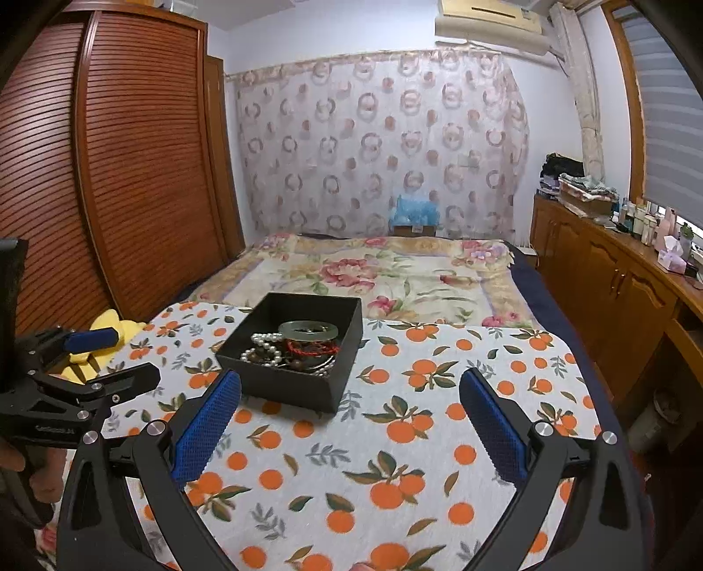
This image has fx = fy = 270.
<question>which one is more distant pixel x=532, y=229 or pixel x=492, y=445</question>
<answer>That would be pixel x=532, y=229.</answer>
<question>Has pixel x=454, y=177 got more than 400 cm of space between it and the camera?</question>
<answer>no</answer>
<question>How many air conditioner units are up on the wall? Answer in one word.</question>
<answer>One</answer>
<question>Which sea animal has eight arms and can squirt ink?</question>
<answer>An octopus</answer>
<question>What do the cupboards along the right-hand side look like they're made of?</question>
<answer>They seem to be made of wood.</answer>
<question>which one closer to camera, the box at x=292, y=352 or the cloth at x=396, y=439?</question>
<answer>The cloth is nearer.</answer>
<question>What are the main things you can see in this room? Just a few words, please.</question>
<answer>Wardrobe, curtains, air conditioner, patterned cloths, box of jewellery, cabinets</answer>
